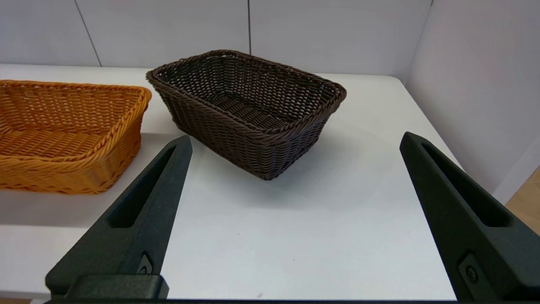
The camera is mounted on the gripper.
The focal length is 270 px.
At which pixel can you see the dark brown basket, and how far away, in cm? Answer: (249,106), 54.0 centimetres
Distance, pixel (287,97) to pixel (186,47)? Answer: 35.5 centimetres
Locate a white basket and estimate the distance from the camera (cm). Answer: I can't answer that: there isn't a white basket in the photo.
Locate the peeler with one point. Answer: I don't see a peeler.
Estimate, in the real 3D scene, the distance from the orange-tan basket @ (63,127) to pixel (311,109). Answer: 42.3 centimetres
